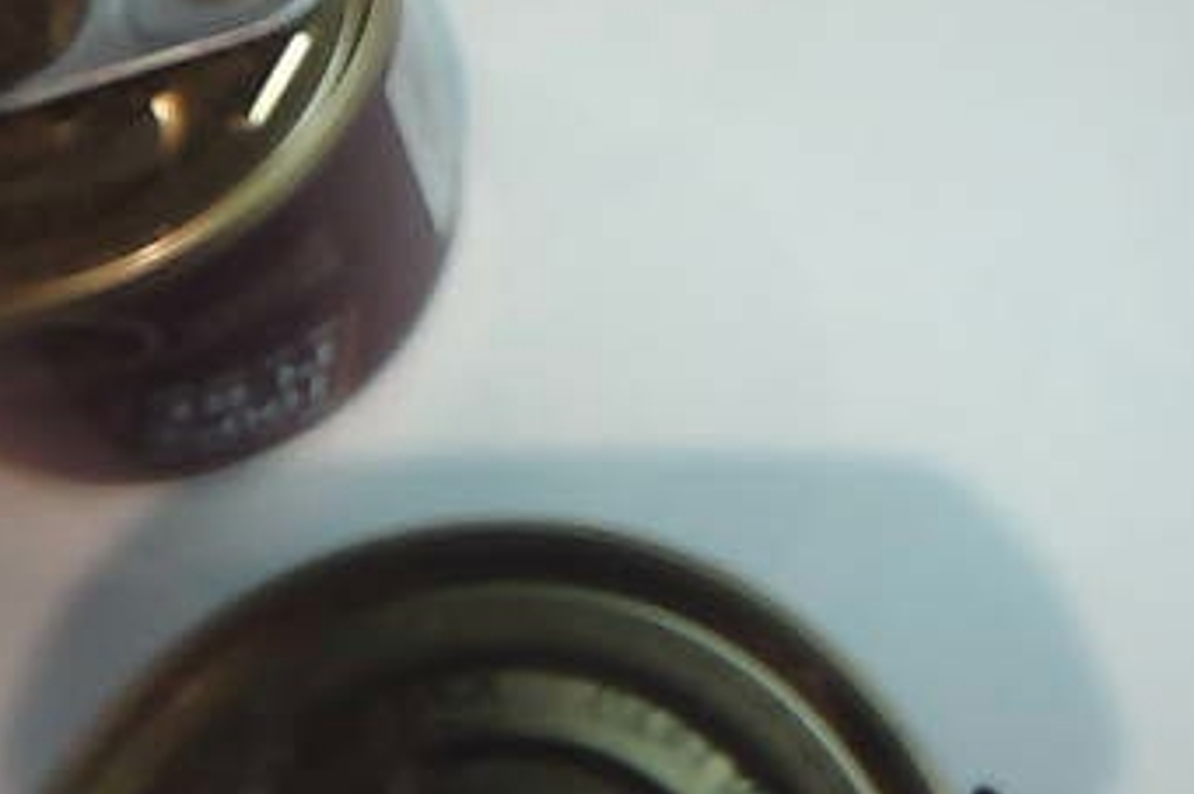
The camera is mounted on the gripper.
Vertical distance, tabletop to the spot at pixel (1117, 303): 0 millimetres
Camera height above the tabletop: 129 millimetres
